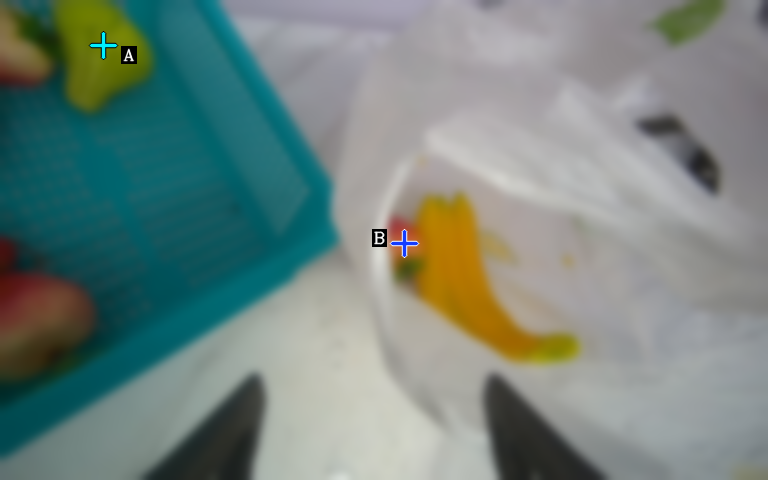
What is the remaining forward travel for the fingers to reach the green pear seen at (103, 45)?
roughly 22 centimeters
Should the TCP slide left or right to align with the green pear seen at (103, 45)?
left
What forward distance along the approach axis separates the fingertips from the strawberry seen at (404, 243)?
roughly 20 centimeters
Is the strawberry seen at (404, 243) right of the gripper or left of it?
right
